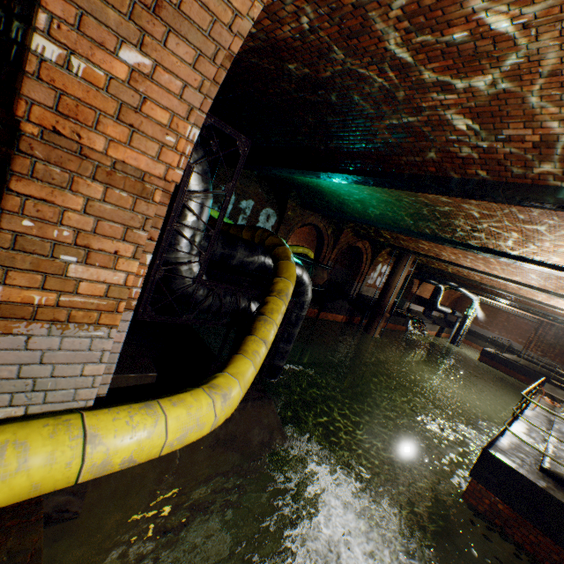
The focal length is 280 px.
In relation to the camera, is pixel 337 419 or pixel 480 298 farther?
pixel 480 298

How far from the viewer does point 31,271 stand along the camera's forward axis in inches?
58.6

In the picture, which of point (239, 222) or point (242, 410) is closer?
point (242, 410)

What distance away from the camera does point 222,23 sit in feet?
4.54

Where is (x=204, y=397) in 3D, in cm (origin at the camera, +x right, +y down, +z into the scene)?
(-67, 100, 244)

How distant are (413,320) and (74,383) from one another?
96.8ft

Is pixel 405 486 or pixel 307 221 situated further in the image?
pixel 307 221

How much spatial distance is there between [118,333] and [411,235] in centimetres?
1041

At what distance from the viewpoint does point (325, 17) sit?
295 cm

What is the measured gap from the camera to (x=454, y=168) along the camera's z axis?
455 centimetres

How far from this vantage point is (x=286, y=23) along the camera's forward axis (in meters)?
3.21

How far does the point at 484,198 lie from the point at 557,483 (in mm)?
5808

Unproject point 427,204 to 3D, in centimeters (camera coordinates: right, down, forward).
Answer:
(399, -213, 771)

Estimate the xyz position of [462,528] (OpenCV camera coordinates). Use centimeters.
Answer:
(377, 515, 590)

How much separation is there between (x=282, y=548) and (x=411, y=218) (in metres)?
9.22

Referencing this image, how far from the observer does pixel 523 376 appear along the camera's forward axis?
2416cm

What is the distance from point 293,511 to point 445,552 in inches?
227

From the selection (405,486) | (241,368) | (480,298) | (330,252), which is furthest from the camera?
(480,298)

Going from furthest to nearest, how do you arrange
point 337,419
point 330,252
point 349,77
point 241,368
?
point 330,252
point 337,419
point 349,77
point 241,368

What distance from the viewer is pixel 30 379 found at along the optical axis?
166 centimetres

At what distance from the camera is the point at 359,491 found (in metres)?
10.6

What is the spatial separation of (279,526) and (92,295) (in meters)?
2.68

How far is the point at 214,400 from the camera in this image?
250 centimetres
